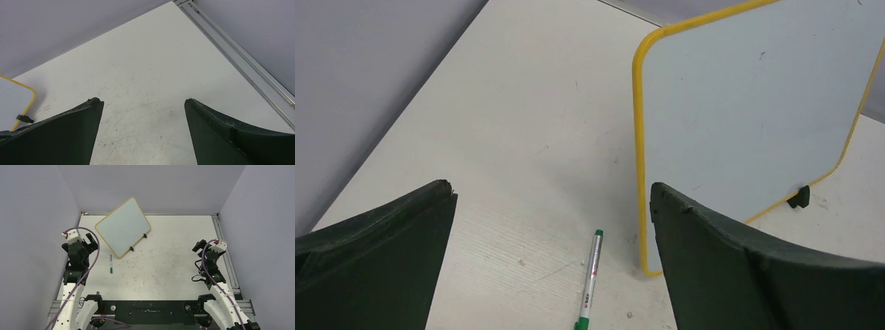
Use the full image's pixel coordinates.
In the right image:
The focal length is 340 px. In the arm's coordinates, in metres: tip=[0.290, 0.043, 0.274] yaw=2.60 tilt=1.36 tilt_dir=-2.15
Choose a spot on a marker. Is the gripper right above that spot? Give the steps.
Marker: at (591, 280)
Spot straight below the gripper: (518, 267)
Offset right in the image ≈ 0.084 m
Offset up in the image ≈ -0.011 m
Image right, in the arm's axes = (cos(yaw), sin(yaw)) = (cos(2.60), sin(2.60)) = (-0.857, 0.516)
Image up, in the arm's axes = (-sin(yaw), cos(yaw)) = (-0.516, -0.857)
Move = offset right × image right + offset up × image up = 0.084 × (-0.857, 0.516) + (-0.011) × (-0.516, -0.857) = (-0.066, 0.053) m
New position = tip + move = (0.290, 0.043) + (-0.066, 0.053) = (0.224, 0.096) m
Distance to move = √((-0.066)² + 0.053²) = 0.085 m
Lined up (within 0.02 m)? 0.085 ≥ 0.02, so no
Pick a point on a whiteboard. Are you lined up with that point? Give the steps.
Whiteboard: at (745, 115)
Spot straight below the gripper: (518, 267)
Offset right in the image ≈ 0.202 m
Offset up in the image ≈ 0.126 m
Image right, in the arm's axes = (cos(yaw), sin(yaw)) = (cos(2.60), sin(2.60)) = (-0.857, 0.516)
Image up, in the arm's axes = (-sin(yaw), cos(yaw)) = (-0.516, -0.857)
Move = offset right × image right + offset up × image up = 0.202 × (-0.857, 0.516) + 0.126 × (-0.516, -0.857) = (-0.238, -0.004) m
New position = tip + move = (0.290, 0.043) + (-0.238, -0.004) = (0.052, 0.039) m
Distance to move = √((-0.238)² + (-0.004)²) = 0.238 m
Lined up (within 0.02 m)? 0.238 ≥ 0.02, so no
